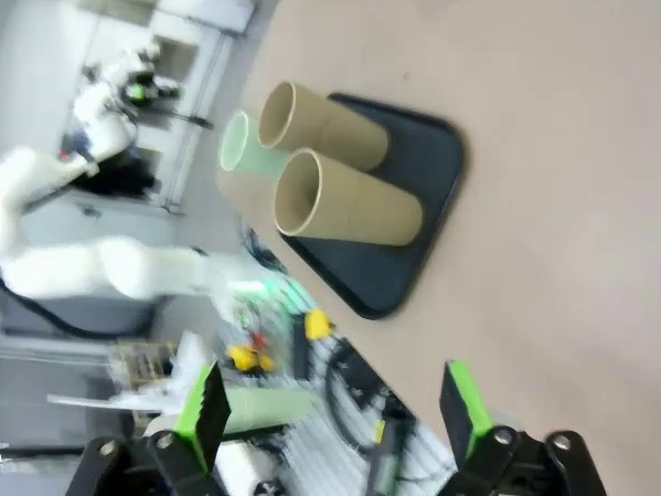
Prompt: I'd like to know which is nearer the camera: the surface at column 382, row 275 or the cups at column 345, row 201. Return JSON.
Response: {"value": "cups at column 345, row 201"}

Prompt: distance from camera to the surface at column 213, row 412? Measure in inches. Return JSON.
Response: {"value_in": 4.6}

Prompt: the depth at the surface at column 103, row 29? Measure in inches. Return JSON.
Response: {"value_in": 118.1}

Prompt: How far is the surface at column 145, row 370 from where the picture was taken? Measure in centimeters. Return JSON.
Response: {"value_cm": 314.4}

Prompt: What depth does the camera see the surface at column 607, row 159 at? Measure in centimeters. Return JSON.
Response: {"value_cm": 29.3}

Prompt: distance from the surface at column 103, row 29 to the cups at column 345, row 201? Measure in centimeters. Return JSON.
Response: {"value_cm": 399.3}

